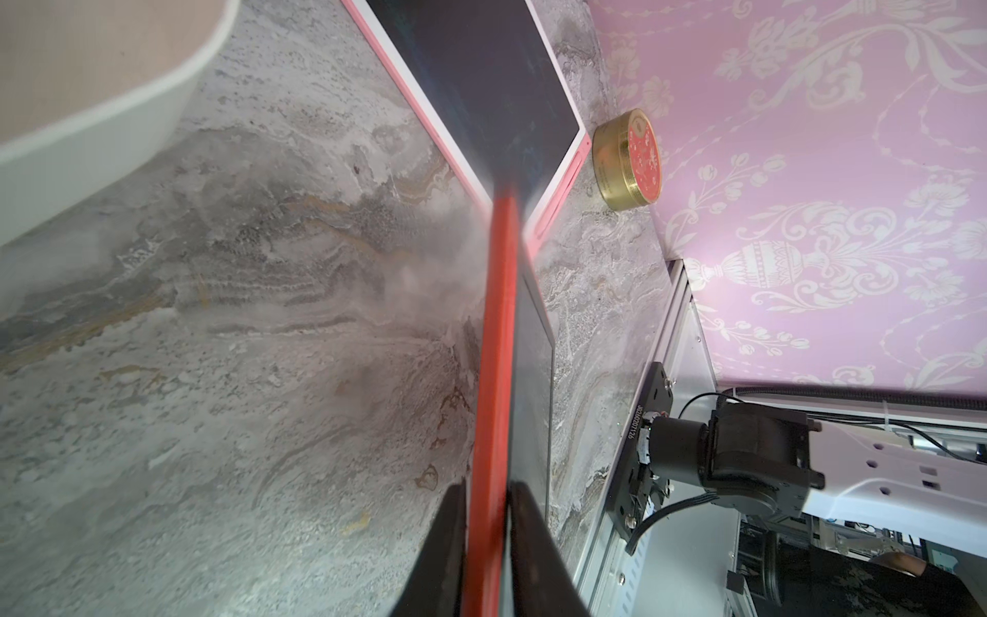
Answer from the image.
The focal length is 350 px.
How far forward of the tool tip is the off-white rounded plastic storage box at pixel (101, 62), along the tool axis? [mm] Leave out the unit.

78

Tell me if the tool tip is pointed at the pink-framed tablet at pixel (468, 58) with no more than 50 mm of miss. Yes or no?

no

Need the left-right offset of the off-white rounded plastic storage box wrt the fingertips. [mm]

left by 133

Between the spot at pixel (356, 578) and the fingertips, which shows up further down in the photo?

the spot at pixel (356, 578)

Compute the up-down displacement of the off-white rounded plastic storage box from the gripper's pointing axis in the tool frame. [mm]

up by 103

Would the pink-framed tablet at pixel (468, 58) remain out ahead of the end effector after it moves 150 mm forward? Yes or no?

yes

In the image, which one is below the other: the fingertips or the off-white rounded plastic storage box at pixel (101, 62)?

the fingertips

